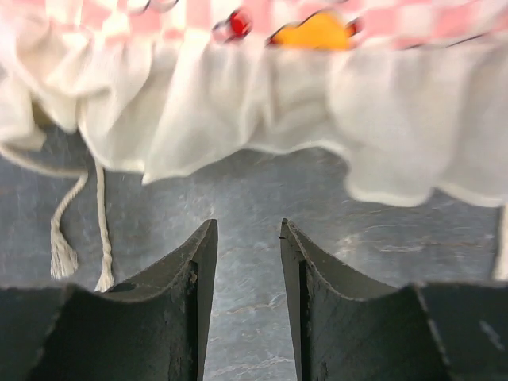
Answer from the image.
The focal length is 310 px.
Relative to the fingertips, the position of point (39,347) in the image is lower.
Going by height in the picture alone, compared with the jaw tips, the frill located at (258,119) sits higher.
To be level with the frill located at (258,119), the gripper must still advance 6.6 cm.
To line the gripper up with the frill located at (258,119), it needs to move 0.6 cm right.
